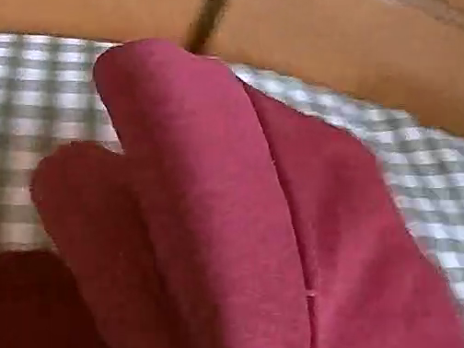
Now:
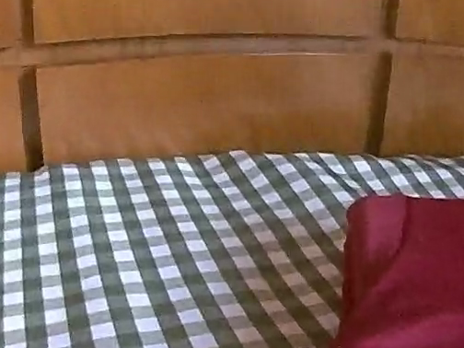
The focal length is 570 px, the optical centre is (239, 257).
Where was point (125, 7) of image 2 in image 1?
out of view
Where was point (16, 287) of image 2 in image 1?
hidden
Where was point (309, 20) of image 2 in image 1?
out of view
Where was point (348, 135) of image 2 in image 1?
out of view
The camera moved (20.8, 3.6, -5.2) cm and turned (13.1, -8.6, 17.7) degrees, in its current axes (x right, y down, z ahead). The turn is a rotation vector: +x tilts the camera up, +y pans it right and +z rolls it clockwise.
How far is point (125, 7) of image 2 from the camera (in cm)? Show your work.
In image 1: out of view, so can't triangulate
Depth ≈ 51.5 cm
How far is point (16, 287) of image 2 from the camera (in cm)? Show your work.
In image 1: hidden, so can't triangulate
Depth ≈ 39.9 cm
